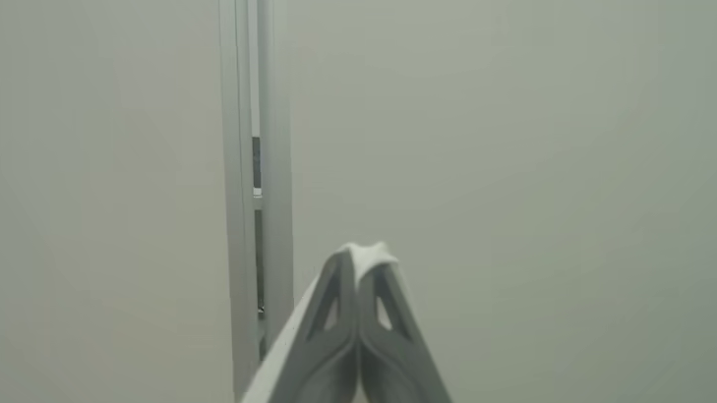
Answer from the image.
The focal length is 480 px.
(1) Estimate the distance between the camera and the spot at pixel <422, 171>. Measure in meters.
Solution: 0.606 m
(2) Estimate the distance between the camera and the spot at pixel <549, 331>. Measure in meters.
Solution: 0.687 m
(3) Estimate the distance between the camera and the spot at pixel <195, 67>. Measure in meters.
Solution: 0.502 m
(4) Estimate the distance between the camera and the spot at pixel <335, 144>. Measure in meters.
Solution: 0.566 m
